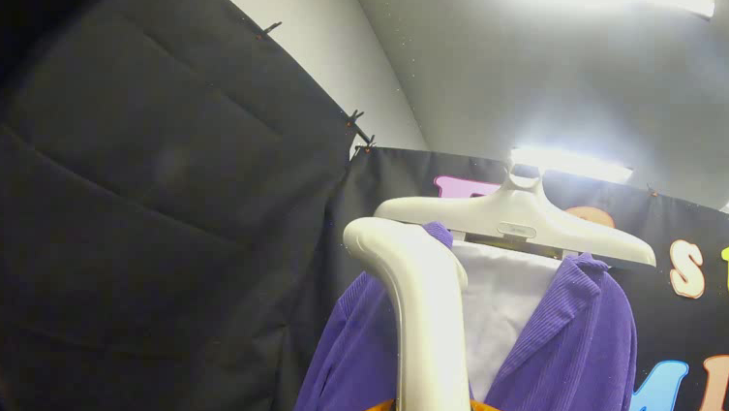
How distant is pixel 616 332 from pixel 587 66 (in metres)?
2.554

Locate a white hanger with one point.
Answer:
(519, 221)

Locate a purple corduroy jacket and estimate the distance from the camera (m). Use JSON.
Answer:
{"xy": [578, 358], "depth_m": 0.212}

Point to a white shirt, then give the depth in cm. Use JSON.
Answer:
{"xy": [501, 300], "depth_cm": 29.5}

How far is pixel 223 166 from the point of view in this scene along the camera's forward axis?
814mm

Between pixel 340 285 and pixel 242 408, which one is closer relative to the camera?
pixel 242 408

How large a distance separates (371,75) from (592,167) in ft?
7.753

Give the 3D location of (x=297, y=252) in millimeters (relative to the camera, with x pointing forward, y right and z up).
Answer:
(987, -215, -162)

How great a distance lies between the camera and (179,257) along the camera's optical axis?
0.661 meters

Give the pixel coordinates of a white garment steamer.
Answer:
(422, 358)

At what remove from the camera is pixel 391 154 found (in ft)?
4.344

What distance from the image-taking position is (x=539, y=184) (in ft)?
1.265

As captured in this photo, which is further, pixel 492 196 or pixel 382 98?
pixel 382 98

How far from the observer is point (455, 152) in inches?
149.17

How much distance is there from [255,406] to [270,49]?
1.244 meters

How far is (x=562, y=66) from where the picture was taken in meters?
1.940

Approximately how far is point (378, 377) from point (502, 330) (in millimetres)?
138

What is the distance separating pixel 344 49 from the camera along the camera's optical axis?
1892 mm

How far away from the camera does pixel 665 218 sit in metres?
0.745

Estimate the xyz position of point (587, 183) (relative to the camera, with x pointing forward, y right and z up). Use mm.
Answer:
(937, 778, 128)

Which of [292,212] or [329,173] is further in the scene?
[329,173]
